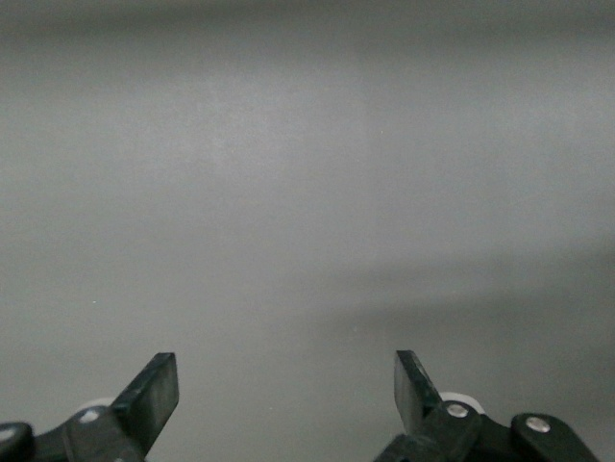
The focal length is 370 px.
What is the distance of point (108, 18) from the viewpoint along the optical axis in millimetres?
518

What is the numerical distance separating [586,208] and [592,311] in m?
0.16

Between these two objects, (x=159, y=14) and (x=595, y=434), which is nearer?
(x=159, y=14)

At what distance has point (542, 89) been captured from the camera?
0.52m

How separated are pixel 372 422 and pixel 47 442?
1.865 feet

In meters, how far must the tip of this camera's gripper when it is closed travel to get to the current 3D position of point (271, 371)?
0.45

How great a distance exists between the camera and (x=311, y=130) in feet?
1.75

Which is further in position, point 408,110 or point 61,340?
point 61,340

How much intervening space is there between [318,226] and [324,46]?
252 mm

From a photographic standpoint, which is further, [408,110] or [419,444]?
[408,110]

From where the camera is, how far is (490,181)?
0.54 m

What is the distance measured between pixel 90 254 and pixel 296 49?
43.0 cm

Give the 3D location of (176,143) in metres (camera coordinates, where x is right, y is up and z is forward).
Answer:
(-0.195, 0.132, 0.539)

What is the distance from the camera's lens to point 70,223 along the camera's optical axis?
0.56m

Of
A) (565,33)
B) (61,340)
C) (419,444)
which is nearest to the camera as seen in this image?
(419,444)

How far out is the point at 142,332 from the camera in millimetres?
578

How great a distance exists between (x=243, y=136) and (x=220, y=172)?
63 millimetres

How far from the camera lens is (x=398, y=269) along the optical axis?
1.824 feet

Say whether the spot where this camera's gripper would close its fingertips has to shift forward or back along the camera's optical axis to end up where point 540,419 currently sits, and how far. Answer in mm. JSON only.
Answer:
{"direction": "back", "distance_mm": 67}

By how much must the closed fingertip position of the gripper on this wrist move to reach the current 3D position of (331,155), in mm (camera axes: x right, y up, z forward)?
(40, 177, 372)

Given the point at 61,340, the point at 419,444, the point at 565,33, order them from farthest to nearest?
1. the point at 61,340
2. the point at 565,33
3. the point at 419,444

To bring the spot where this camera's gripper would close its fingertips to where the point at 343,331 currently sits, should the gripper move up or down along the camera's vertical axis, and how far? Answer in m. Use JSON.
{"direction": "down", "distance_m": 0.085}

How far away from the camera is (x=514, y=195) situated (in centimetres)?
53.8

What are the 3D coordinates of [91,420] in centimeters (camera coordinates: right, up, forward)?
(-6.1, -5.2, 10.3)

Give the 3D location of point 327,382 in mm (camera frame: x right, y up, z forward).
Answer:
(26, -231, 582)

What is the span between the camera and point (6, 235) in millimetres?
562

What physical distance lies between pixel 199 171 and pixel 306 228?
17.6cm
